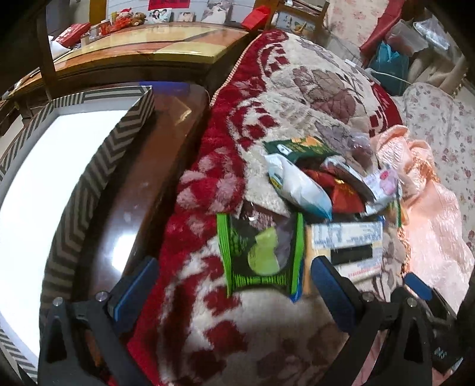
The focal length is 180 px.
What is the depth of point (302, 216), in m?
0.131
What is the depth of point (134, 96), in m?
0.177
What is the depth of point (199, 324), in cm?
11.4
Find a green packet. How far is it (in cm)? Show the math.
Location: (267, 256)
Edges: (221, 255), (303, 253)
Size in the image = sqrt((303 - 221)^2 + (255 - 253)^2) = 82 px
True size ≈ 6.1 cm
Depth = focal length * true size / size in the image = 180 * 6.1 / 82 = 13.4 cm
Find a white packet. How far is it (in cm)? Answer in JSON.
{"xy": [291, 183], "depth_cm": 13.4}
